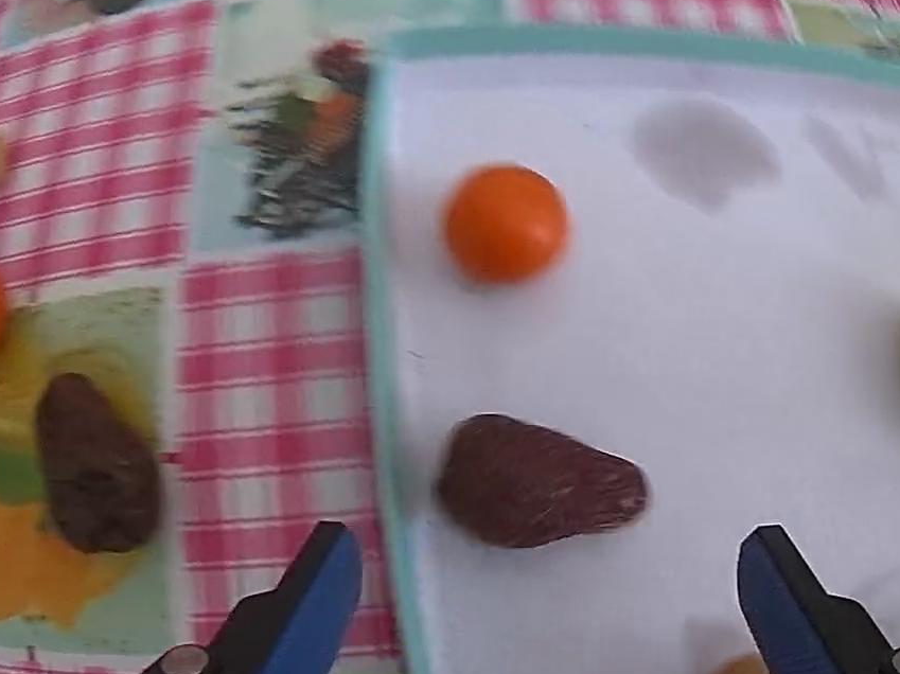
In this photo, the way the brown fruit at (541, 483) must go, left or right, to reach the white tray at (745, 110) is right.
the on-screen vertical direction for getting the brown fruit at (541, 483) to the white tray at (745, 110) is up
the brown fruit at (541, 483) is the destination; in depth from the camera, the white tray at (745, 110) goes closer
